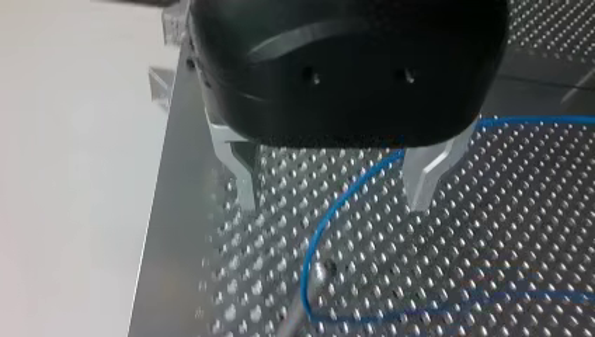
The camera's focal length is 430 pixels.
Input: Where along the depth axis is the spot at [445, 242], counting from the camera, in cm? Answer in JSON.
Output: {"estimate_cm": 39.9}
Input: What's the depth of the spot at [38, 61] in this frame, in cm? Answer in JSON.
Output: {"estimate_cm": 43.5}
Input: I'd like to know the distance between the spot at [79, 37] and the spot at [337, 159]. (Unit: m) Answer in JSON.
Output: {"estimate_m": 0.309}
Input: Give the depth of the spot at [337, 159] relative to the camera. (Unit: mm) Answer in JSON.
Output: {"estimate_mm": 427}
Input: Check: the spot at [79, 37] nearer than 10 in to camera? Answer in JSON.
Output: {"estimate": false}
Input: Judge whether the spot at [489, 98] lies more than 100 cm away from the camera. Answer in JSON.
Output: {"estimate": false}
